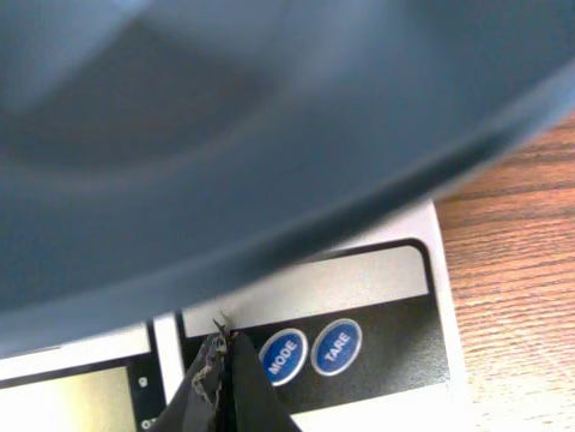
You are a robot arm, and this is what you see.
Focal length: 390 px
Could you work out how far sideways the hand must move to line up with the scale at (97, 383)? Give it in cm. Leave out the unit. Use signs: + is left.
3.3
